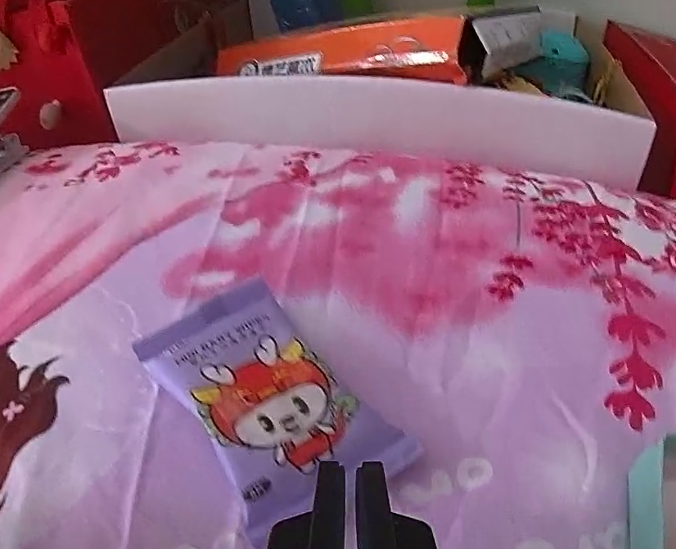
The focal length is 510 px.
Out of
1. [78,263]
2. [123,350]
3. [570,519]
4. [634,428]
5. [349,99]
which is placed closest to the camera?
[570,519]

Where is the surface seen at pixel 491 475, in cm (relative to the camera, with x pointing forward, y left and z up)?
(15.7, -5.3, -6.8)

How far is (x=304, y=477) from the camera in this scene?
14.4cm

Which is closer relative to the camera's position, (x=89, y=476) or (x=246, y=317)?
(x=89, y=476)

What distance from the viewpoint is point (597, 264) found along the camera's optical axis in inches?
9.02

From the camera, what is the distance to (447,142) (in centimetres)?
32.0

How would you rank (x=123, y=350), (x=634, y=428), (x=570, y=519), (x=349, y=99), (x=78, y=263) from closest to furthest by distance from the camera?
(x=570, y=519) → (x=634, y=428) → (x=123, y=350) → (x=78, y=263) → (x=349, y=99)

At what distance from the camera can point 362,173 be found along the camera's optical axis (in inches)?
11.53

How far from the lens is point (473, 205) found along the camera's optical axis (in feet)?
0.874

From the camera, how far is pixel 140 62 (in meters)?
0.400

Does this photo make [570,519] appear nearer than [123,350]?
Yes

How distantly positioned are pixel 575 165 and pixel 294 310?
218 mm

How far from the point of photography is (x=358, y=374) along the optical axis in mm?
190

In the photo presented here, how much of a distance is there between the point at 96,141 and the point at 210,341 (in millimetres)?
300

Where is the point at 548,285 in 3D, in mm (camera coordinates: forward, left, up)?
(221, -98, -3)

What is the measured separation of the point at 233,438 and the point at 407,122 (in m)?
0.240

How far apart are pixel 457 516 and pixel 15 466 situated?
17.1 centimetres

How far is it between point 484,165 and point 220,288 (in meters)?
0.194

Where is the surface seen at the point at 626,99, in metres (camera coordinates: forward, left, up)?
(0.332, -0.222, 0.144)

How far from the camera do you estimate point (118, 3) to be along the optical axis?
0.357 metres

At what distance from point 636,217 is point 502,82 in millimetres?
151

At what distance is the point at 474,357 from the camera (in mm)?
194

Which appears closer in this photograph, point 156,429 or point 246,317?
point 156,429
